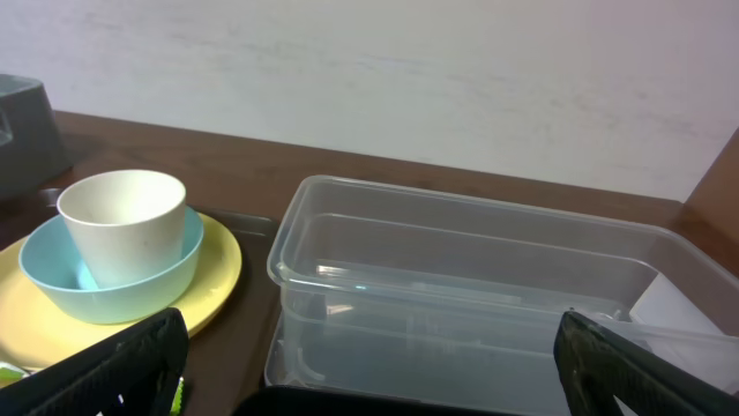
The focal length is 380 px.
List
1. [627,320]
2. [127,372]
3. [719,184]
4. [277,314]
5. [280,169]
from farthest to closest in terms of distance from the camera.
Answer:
[719,184], [280,169], [627,320], [277,314], [127,372]

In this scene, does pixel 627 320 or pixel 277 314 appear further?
pixel 627 320

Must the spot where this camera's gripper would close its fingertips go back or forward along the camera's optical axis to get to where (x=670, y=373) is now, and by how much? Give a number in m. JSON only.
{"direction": "back", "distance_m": 0.031}

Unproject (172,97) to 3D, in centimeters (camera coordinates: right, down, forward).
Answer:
(-29.9, -16.8, 57.6)

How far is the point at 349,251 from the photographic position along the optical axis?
0.344m

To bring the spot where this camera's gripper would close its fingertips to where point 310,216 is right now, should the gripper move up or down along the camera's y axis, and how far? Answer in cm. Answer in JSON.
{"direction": "up", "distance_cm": 2.6}

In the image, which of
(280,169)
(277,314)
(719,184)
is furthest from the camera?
(719,184)

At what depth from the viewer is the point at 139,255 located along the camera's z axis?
9.76 inches

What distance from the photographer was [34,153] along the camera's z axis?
0.405 metres

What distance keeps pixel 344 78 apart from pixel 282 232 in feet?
1.266

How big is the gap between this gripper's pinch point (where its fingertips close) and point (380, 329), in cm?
13.4

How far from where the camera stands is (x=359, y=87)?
561mm

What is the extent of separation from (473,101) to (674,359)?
42.2cm

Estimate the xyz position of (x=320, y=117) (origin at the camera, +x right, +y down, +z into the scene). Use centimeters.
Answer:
(-7.1, -13.9, 58.5)

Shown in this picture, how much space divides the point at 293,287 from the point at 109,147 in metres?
0.463

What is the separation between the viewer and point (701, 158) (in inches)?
23.68

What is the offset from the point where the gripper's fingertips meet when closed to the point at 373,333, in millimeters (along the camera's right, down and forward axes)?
(5, 41, 129)

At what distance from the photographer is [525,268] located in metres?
0.346

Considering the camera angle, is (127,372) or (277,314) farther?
(277,314)

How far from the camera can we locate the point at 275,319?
0.298 metres

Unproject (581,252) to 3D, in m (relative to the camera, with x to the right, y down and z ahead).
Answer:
(0.190, 0.041, 0.328)

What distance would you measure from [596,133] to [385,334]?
54.0cm

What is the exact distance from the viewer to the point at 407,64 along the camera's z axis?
543 millimetres

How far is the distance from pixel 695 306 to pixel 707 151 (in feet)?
1.521

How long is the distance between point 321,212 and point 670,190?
0.637m

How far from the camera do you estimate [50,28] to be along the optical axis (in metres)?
0.533

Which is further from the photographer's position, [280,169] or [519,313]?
[280,169]
